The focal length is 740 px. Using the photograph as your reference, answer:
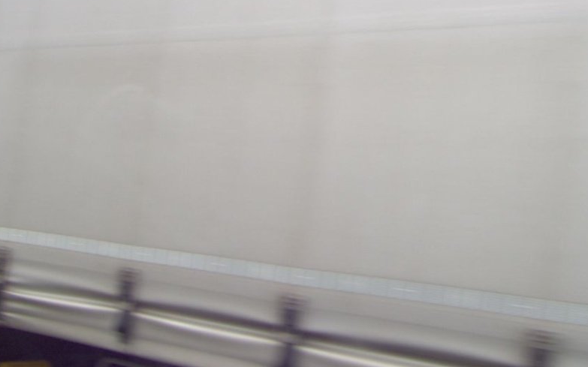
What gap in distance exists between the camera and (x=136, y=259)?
2.43m

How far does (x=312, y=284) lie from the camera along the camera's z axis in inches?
82.4

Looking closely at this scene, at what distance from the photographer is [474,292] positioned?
1884 millimetres

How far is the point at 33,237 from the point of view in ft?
8.80

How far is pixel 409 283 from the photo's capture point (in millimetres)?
1979

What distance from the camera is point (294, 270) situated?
7.01 ft

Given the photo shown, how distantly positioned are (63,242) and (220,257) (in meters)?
0.68

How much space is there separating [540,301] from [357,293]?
1.57ft

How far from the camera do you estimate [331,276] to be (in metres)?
2.08

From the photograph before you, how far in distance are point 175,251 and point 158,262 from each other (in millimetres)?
63

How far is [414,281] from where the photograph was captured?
6.51 ft

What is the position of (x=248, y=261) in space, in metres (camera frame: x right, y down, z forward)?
(-0.14, 0.23, 2.25)

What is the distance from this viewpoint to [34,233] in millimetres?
2686

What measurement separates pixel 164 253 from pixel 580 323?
4.13ft

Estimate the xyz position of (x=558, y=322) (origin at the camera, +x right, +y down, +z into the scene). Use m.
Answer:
(0.64, 0.33, 1.78)

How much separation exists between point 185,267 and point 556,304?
111cm

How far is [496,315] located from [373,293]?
324 millimetres

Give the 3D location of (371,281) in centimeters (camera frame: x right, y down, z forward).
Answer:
(21, 26, 203)

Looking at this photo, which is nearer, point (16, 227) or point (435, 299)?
point (435, 299)
